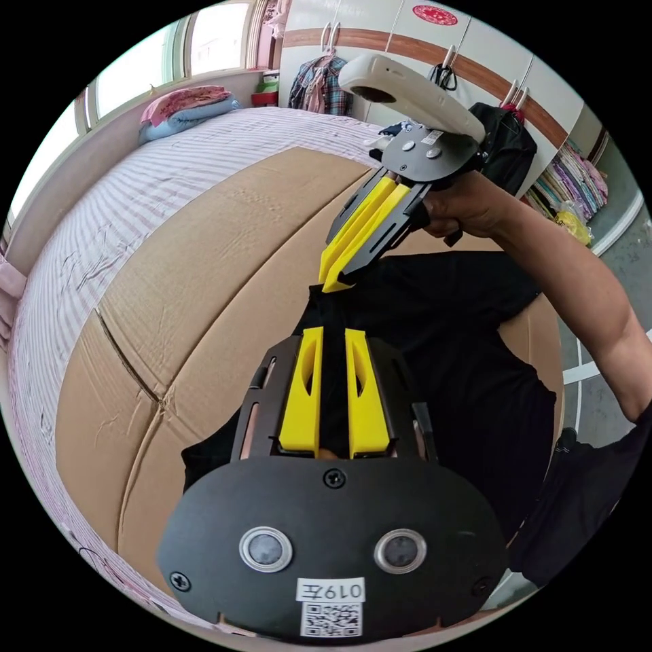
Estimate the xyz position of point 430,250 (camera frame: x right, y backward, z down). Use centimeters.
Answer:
(22.1, -35.8, -17.4)

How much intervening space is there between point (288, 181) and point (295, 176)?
33 mm

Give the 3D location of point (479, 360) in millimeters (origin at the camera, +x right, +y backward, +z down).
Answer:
(264, -271, 51)

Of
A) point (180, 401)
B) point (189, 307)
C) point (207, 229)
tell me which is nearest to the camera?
point (180, 401)

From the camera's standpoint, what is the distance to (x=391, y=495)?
0.04 m

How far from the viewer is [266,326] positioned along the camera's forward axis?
26.1 centimetres

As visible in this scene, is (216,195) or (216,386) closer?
(216,386)

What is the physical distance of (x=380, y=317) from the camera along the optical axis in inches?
10.91

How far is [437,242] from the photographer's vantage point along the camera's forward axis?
0.37 meters

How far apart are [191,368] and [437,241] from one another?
1.754 ft

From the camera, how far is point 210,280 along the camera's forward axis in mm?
270

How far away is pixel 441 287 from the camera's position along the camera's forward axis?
0.31m

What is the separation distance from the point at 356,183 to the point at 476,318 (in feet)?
1.45

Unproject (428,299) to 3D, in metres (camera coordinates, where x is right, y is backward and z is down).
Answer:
(0.173, -0.298, -0.054)

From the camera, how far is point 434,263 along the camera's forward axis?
33.3cm

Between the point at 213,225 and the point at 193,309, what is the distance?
18.7 cm

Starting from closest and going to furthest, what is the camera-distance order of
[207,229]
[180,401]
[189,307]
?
[180,401] < [189,307] < [207,229]

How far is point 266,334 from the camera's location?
25.7cm

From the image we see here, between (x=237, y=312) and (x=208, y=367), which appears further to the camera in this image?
(x=237, y=312)

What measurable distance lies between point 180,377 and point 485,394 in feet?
1.57

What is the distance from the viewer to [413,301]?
0.961 feet

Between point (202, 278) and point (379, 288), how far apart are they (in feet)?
0.96

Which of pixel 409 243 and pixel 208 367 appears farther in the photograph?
pixel 409 243
